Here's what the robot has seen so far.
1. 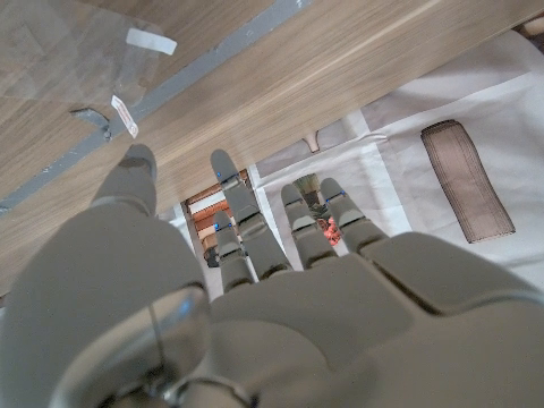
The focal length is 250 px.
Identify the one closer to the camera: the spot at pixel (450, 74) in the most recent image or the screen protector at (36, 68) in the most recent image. The screen protector at (36, 68) in the most recent image
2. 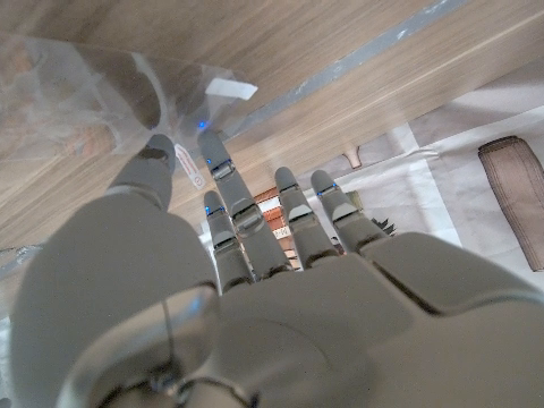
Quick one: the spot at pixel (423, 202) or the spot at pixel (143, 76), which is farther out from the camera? The spot at pixel (423, 202)
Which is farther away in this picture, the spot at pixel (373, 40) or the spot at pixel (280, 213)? The spot at pixel (280, 213)
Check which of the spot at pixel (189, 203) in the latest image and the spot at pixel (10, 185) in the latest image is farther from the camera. The spot at pixel (189, 203) in the latest image
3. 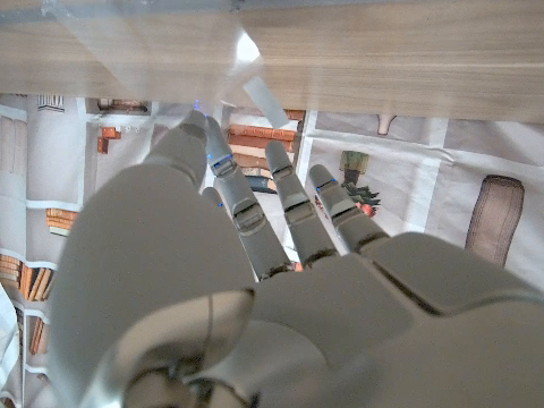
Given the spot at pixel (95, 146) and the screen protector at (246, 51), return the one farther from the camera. The spot at pixel (95, 146)
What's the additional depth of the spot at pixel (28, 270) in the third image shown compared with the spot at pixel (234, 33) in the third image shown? 375 mm
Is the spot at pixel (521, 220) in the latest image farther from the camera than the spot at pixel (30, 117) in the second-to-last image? Yes
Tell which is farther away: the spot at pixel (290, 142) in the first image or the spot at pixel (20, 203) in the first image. The spot at pixel (290, 142) in the first image
